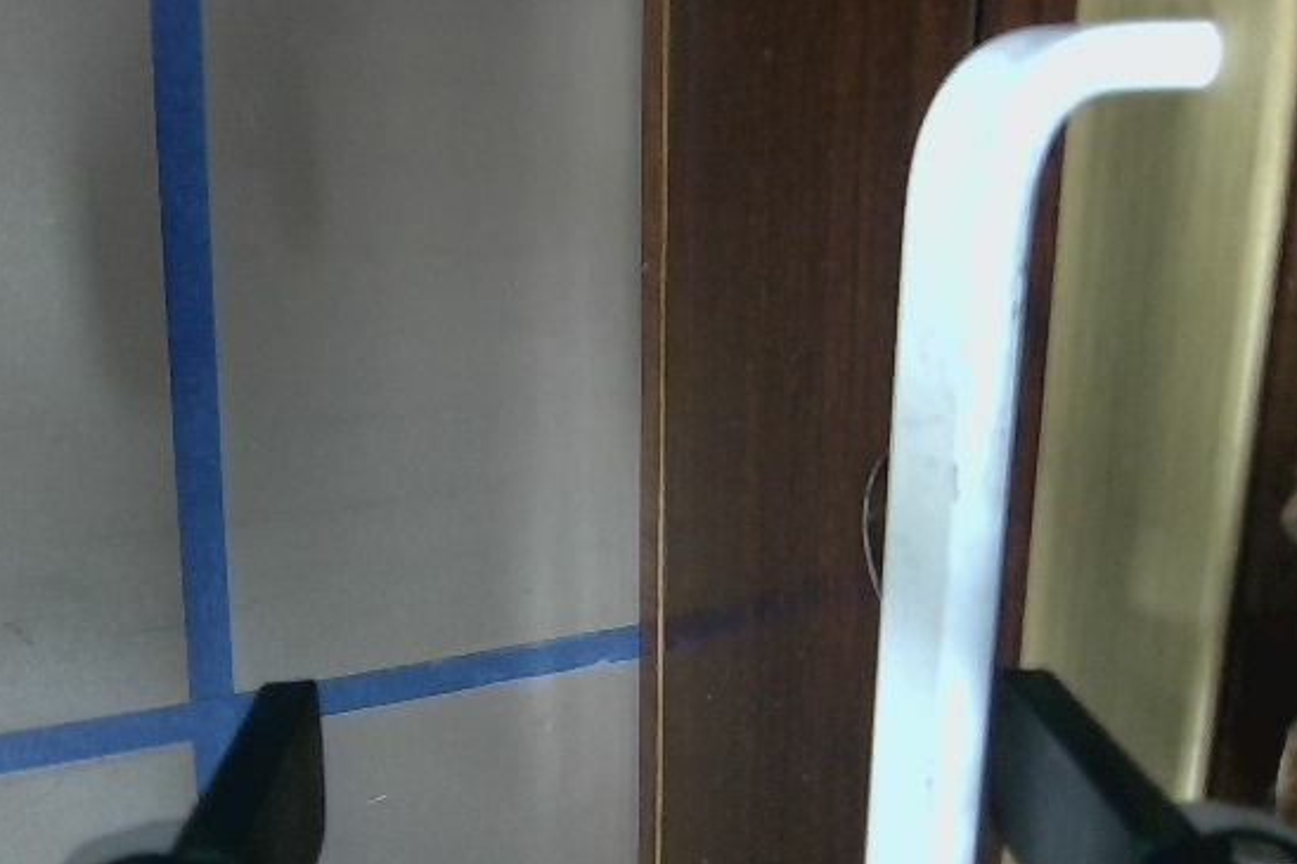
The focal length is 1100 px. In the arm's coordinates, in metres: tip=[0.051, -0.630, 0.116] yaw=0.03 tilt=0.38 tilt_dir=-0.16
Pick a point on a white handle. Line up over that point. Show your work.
White handle: pixel (999, 110)
Spot straight below the gripper: (437, 459)
Error right in the image ≈ 0.023 m
Error up in the image ≈ 0.084 m
Image right, in the arm's axes = (cos(yaw), sin(yaw)) = (cos(0.03), sin(0.03)) = (1.000, 0.030)
Image up, in the arm's axes = (-sin(yaw), cos(yaw)) = (-0.030, 1.000)
Move = error right × image right + error up × image up = 0.023 × (1.000, 0.030) + 0.084 × (-0.030, 1.000) = (0.020, 0.085) m
Goal = tip + move = (0.051, -0.630) + (0.020, 0.085) = (0.071, -0.545) m
Length of the move = √(0.020² + 0.085²) = 0.087 m
Lined up to begin with (within 0.02 m)? 0.087 ≥ 0.02, so no
